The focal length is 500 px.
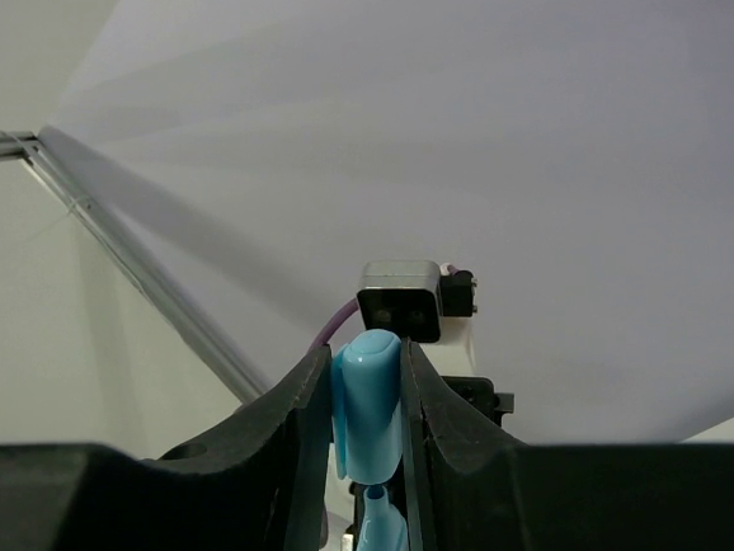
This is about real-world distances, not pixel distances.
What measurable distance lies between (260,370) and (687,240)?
66.5cm

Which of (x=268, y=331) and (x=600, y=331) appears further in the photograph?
(x=268, y=331)

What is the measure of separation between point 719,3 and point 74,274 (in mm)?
1165

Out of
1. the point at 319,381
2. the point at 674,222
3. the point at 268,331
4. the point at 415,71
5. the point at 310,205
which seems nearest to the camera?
the point at 319,381

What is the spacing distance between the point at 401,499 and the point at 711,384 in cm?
57.5

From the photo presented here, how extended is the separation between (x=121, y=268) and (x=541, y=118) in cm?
89.1

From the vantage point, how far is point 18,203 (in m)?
1.09

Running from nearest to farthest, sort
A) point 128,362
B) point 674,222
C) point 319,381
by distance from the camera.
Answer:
point 319,381 → point 674,222 → point 128,362

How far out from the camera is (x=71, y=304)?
1050mm

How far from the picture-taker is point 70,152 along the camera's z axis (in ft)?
2.94

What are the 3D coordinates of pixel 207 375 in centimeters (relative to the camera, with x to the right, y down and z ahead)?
(-34.4, 21.6, 109.0)

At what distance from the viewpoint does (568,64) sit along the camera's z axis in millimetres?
550

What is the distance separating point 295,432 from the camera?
0.292ft

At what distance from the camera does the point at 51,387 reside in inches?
38.18

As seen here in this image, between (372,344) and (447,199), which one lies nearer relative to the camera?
(372,344)

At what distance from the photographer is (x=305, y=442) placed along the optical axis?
0.323 ft

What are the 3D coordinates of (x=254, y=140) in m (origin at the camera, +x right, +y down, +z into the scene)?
(-0.165, -0.199, 0.750)

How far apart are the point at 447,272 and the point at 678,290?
0.45 m

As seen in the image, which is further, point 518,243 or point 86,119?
point 86,119

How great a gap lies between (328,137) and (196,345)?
504mm

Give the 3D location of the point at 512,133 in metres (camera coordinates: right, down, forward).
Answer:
(0.174, -0.169, 0.596)

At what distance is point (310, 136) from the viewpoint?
0.71 m

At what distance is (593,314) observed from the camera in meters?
0.62
